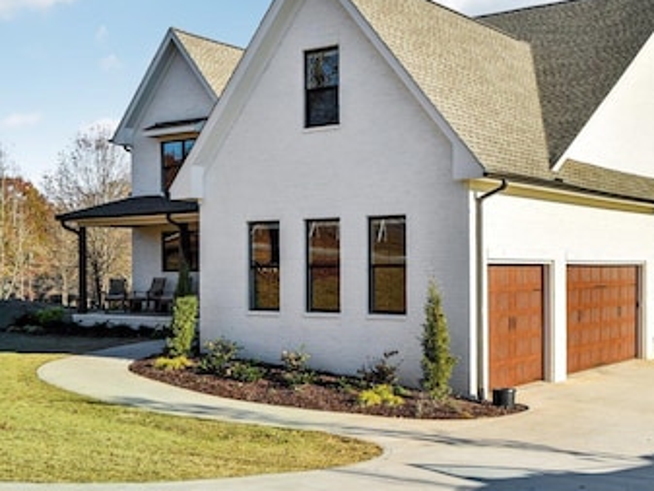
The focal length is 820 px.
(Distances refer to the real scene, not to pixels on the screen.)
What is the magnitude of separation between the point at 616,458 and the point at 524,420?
9.56 feet

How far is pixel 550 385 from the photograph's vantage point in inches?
657

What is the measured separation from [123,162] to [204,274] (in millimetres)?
32482

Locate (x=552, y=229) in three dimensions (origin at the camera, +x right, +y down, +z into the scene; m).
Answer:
(4.80, -0.33, 17.12)

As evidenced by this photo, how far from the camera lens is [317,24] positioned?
17.6 metres

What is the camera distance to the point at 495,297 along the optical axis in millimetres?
15566

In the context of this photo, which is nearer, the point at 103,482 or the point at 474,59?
the point at 103,482

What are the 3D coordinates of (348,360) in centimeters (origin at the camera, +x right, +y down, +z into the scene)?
(45, 235, 1684)

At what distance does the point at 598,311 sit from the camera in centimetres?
1915

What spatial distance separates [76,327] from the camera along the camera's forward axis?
2651 cm

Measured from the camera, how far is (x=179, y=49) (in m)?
26.5

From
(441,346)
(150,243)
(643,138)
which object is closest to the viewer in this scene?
(441,346)

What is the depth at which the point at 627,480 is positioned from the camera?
9.38 meters

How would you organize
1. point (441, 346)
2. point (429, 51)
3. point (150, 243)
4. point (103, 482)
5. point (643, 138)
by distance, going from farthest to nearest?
1. point (150, 243)
2. point (643, 138)
3. point (429, 51)
4. point (441, 346)
5. point (103, 482)

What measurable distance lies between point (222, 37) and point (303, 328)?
15.0 meters

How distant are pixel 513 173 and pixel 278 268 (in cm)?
577

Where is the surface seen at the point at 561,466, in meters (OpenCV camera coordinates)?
(2.98, 2.82, 10.16)

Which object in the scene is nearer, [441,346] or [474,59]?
[441,346]

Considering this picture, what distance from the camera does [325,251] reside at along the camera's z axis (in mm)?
17410

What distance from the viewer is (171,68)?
27.3m

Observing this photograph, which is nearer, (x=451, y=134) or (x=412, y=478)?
(x=412, y=478)

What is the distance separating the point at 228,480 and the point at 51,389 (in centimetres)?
787

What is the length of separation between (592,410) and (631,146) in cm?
935
